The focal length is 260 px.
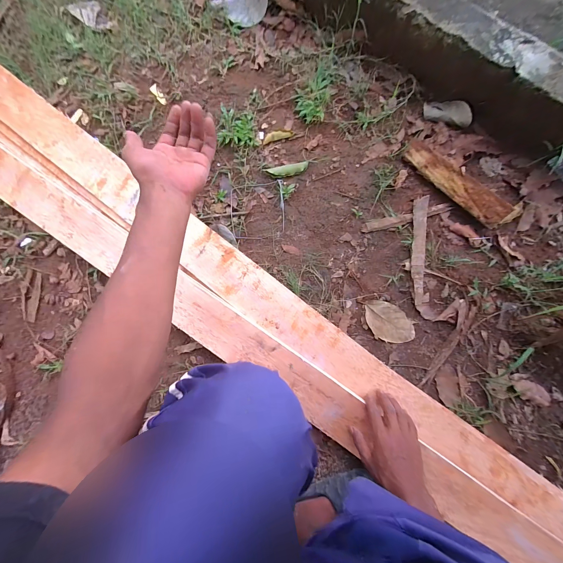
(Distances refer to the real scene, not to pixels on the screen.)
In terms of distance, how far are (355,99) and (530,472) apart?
89.5 cm

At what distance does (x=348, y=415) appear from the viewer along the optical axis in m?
0.508

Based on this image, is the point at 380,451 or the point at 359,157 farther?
the point at 359,157

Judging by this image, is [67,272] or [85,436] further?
[67,272]

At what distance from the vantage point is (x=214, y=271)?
1.785ft

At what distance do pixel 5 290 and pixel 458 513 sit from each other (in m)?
1.081

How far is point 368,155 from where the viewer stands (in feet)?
1.989

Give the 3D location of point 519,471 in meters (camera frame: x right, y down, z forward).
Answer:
(0.484, 0.385, 0.519)

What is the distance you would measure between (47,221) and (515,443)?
111.3 cm

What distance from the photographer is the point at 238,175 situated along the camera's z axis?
59.6cm

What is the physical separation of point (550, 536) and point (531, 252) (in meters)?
0.560

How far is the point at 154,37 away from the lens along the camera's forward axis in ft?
2.067

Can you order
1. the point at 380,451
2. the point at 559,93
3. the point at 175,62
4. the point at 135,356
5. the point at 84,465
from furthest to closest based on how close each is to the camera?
the point at 175,62 > the point at 559,93 > the point at 380,451 > the point at 135,356 > the point at 84,465

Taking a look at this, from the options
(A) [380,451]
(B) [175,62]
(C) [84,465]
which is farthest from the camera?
(B) [175,62]

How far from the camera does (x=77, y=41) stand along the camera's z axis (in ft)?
2.106

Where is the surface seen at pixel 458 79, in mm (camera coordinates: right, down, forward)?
(383, -437, 553)

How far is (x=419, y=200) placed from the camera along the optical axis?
1.875 ft

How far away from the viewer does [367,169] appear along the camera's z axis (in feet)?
1.949

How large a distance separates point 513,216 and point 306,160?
18.76 inches

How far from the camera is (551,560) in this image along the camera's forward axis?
0.487m

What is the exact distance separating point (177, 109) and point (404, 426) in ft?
2.076

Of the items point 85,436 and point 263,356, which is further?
point 263,356

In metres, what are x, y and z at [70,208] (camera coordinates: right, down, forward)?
(-0.463, -0.159, 0.559)
